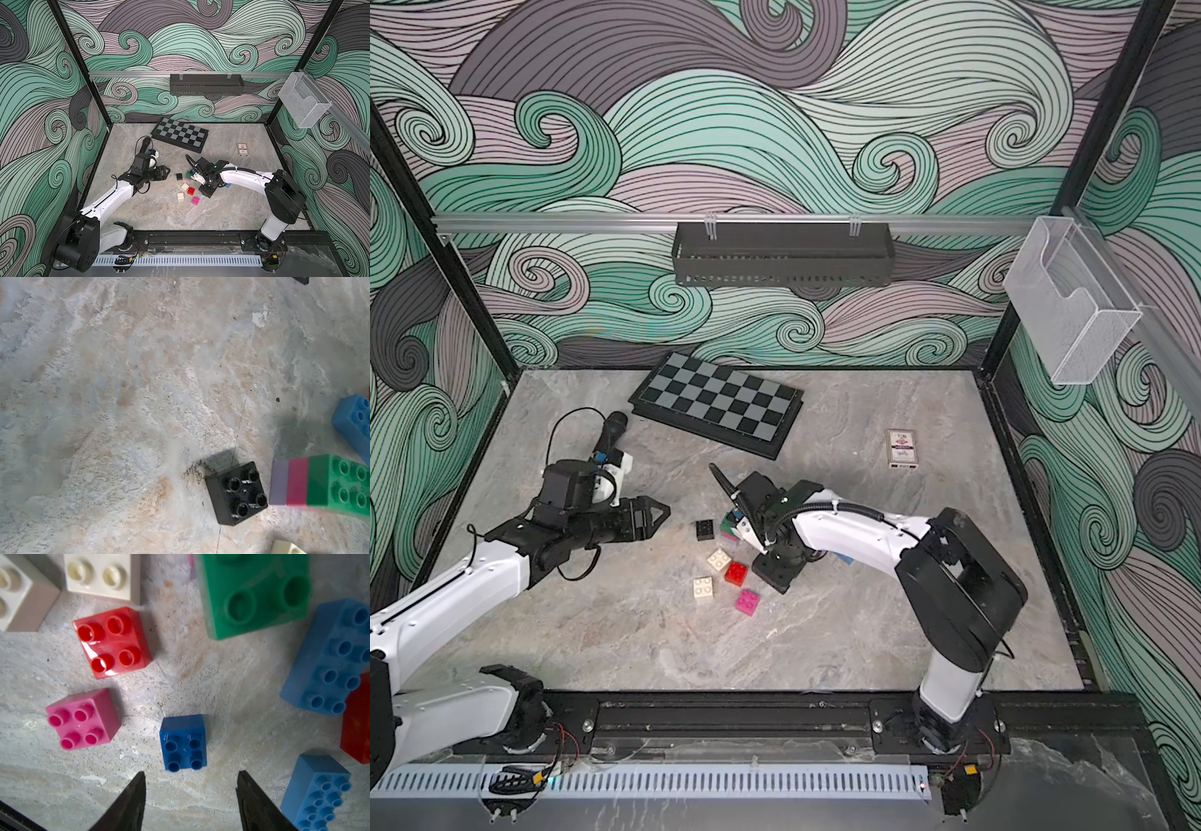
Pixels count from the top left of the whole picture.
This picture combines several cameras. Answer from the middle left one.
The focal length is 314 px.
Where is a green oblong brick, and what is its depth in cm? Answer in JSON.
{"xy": [352, 488], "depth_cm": 20.8}
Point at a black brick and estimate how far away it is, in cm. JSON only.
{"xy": [236, 492], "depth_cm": 20.6}
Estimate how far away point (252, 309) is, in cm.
27.4
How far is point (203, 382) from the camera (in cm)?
23.5
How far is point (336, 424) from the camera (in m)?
0.288
